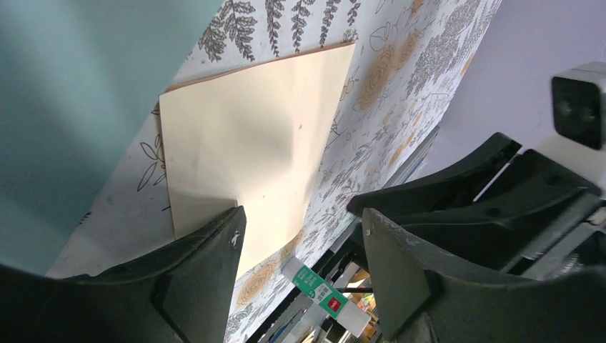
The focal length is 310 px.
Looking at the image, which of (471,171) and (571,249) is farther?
(471,171)

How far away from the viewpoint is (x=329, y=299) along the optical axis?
25.3 cm

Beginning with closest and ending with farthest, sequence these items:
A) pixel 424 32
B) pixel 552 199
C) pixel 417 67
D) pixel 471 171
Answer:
pixel 552 199 < pixel 471 171 < pixel 424 32 < pixel 417 67

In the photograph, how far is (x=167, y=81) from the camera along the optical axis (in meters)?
0.082

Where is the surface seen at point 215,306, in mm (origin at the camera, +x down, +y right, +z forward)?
(45, -30, 105)

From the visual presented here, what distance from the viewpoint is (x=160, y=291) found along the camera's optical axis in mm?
66

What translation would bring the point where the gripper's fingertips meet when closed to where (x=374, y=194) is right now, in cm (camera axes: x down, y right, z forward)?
(-0.5, 5.2, 6.8)

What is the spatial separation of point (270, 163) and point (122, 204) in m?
0.073

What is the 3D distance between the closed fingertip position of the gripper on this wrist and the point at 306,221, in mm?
107

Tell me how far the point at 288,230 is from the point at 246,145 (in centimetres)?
11.2

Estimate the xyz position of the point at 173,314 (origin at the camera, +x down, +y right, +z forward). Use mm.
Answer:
(33, -31, 72)

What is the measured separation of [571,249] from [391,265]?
5.34 inches

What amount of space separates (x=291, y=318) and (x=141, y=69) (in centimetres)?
40.7

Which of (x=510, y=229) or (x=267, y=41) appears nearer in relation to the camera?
(x=267, y=41)

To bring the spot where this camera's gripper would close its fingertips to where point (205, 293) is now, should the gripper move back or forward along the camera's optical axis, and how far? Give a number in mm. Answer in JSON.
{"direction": "back", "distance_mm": 55}

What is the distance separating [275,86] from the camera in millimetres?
123

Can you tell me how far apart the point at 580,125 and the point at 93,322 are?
0.800ft

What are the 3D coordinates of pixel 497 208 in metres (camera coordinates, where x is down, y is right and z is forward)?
(0.019, 0.108, 0.171)

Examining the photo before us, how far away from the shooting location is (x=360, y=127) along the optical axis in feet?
0.768

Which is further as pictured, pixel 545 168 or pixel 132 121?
pixel 545 168

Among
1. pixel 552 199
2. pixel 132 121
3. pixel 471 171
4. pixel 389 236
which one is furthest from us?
pixel 471 171

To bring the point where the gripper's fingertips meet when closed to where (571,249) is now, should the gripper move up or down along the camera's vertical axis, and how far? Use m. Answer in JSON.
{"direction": "down", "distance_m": 0.021}

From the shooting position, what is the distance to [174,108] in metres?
0.090

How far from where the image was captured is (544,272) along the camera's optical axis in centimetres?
17.0

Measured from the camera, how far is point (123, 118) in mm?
78

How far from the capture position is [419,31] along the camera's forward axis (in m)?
0.225

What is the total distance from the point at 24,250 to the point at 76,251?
14 mm
